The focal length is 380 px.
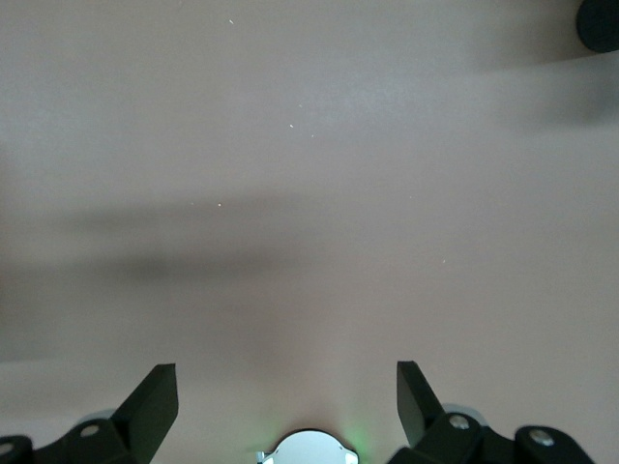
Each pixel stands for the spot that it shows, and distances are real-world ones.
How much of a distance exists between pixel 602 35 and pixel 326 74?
0.39 metres

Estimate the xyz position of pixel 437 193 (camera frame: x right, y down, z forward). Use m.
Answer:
(0.208, -0.066, 0.617)

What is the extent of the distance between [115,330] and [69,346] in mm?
96

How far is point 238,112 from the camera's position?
0.58 metres

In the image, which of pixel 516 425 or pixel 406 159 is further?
pixel 516 425

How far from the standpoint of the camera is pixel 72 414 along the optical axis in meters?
0.72

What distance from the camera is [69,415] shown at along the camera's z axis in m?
0.72

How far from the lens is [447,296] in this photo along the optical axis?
2.175 ft

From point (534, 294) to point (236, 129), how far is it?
1.932 feet

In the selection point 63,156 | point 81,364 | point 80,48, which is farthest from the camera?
point 81,364

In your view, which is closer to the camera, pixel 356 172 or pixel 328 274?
pixel 356 172

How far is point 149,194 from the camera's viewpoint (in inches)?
24.15

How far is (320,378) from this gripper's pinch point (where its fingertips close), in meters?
0.58

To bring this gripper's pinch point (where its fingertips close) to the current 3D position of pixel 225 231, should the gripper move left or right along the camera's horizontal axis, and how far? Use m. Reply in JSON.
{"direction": "left", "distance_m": 0.134}

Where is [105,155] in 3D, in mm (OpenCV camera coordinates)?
(-331, -126, 597)

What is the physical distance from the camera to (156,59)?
562mm

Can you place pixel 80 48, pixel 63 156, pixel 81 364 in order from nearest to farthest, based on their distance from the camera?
1. pixel 80 48
2. pixel 63 156
3. pixel 81 364

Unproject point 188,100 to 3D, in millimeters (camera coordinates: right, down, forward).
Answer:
(-192, -207, 577)

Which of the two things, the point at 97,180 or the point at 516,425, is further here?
the point at 516,425

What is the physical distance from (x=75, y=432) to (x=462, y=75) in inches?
24.83

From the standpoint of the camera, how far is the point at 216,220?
0.62 m

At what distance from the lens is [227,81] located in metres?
0.57

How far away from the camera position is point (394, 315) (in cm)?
67.2

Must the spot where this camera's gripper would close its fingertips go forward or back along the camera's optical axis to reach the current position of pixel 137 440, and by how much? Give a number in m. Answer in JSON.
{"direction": "back", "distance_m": 0.047}

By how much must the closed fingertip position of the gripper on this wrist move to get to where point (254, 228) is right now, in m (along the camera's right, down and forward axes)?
(-0.085, -0.068, 0.465)

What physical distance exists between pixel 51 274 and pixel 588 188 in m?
0.93

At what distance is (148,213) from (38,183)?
7.20 inches
